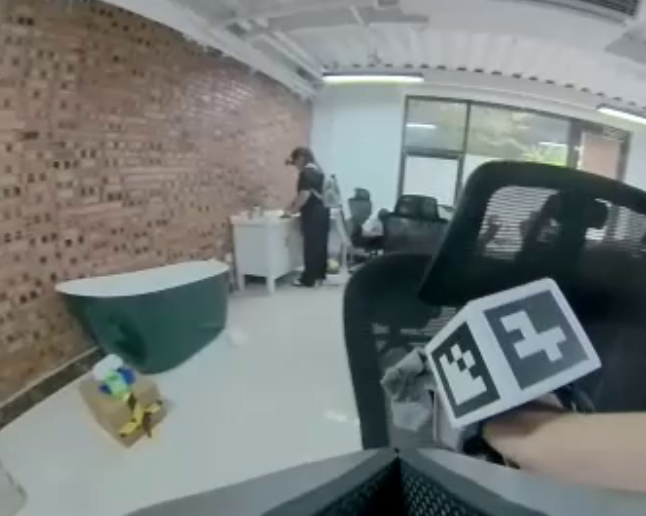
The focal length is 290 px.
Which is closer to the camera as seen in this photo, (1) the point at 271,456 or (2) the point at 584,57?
(1) the point at 271,456

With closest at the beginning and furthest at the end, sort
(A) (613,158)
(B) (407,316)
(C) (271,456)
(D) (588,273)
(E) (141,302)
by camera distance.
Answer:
(D) (588,273) → (B) (407,316) → (C) (271,456) → (E) (141,302) → (A) (613,158)

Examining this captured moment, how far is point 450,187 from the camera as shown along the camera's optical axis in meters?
4.039

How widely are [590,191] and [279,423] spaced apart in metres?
1.623

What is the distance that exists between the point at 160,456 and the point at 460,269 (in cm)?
162.3

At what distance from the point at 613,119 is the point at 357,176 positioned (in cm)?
389.1

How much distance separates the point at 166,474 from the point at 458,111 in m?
4.844

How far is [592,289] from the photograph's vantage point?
21.4cm

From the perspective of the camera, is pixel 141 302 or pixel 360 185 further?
pixel 360 185

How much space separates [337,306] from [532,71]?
143.54 inches

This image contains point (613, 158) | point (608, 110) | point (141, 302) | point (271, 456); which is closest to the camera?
point (271, 456)

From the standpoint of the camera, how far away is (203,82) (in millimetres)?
2559

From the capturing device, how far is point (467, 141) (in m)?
3.766

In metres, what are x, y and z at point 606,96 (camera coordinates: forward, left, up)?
(2.487, -3.470, 2.308)

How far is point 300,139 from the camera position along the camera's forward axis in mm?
4294

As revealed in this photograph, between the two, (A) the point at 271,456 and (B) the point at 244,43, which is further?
(B) the point at 244,43

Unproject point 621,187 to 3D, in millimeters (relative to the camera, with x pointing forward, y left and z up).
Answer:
(196, -288, 82)

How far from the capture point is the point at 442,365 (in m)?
0.189

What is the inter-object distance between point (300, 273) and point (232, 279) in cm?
80.9

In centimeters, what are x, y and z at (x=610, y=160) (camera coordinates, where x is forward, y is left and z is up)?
(283.5, -389.7, 155.7)

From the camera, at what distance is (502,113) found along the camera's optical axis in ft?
11.382

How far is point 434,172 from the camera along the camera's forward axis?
13.410 ft

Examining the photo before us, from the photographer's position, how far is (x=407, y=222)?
1992mm
